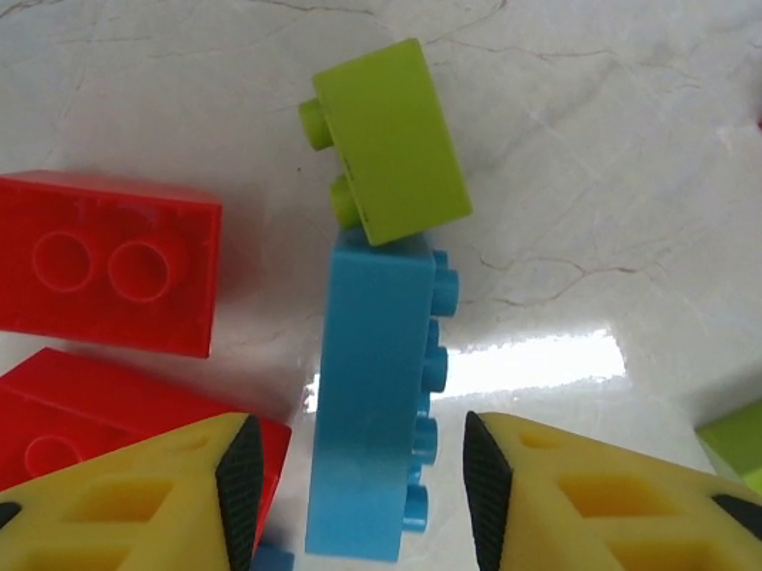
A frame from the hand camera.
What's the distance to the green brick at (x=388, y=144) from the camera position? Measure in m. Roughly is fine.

0.10 m

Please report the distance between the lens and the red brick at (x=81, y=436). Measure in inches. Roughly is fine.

5 in

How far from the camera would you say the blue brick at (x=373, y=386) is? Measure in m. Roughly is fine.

0.10 m

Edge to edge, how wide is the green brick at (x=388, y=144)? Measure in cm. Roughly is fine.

2 cm

